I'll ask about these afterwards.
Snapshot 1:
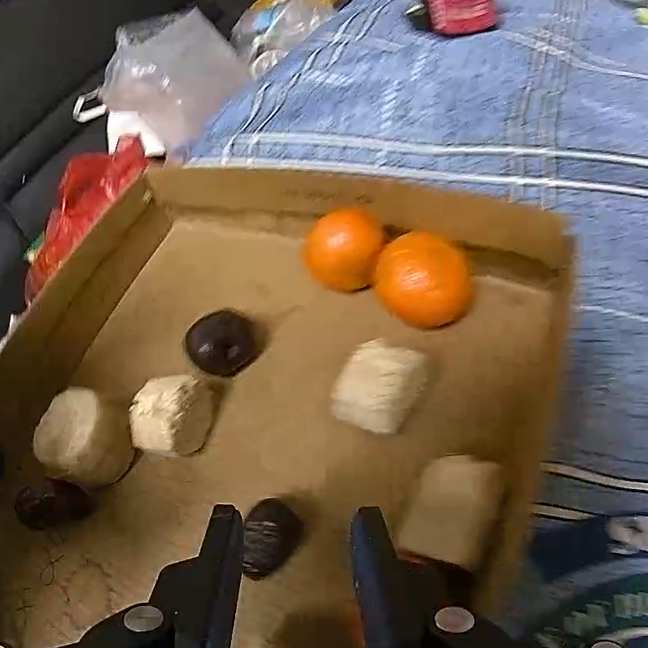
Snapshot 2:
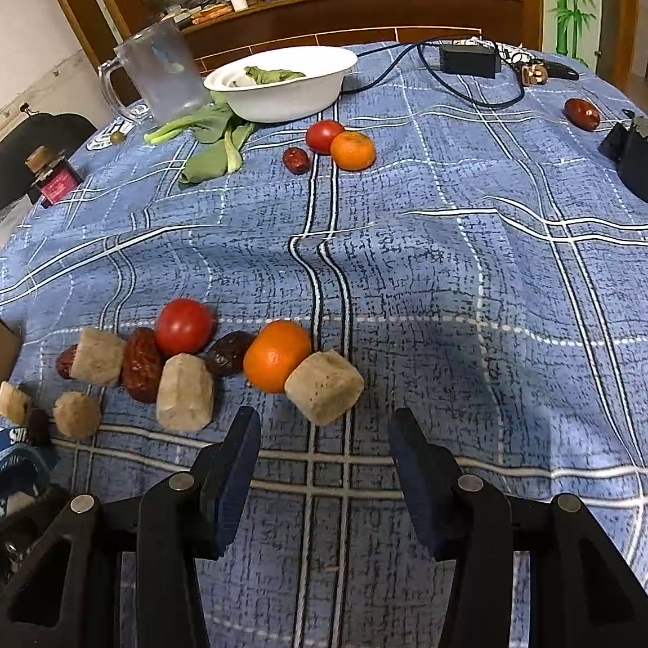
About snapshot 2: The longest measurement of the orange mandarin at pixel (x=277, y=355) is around 3.4 centimetres.
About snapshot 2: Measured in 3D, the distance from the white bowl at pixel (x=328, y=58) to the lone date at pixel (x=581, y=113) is 26.3 centimetres.
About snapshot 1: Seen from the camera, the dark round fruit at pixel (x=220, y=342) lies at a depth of 18.9 centimetres.
